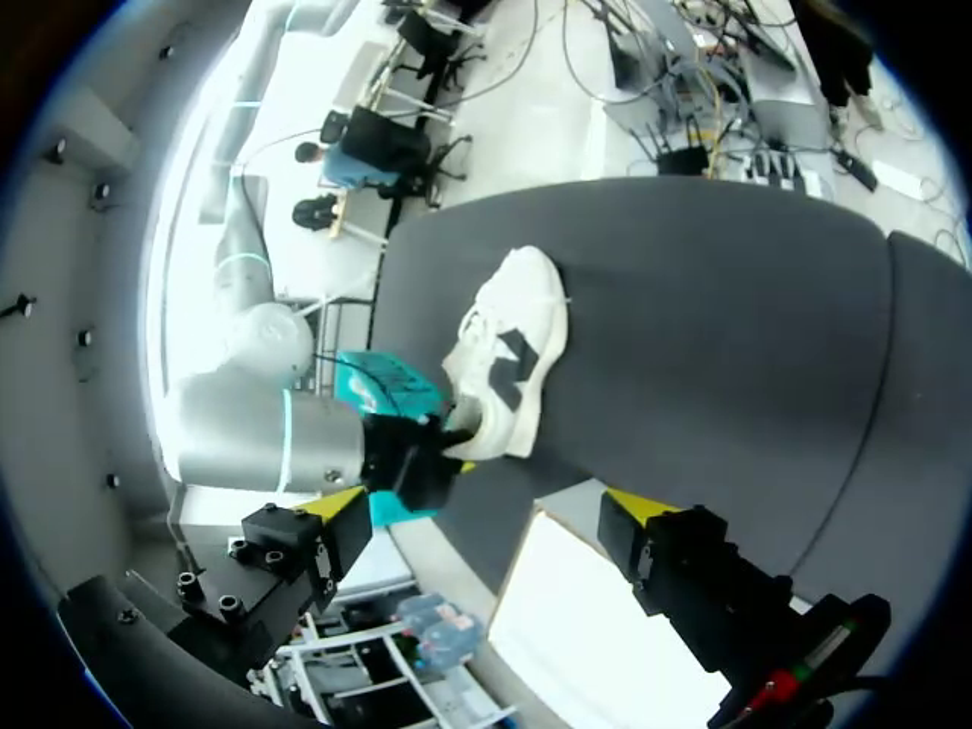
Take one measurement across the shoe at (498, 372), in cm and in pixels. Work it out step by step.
Real span ≈ 28.0 cm
Edges: (470, 459), (538, 250)
Span in pixels = √((538 - 470)² + (459 - 250)²) = 220 px
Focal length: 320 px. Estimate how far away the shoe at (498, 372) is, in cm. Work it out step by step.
Distance from the camera = focal length · real span / span in pixels = 320 · 28.0 / 220 = 40.7 cm
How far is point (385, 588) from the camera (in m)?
2.42
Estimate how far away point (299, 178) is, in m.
2.33
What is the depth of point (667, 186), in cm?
27.3
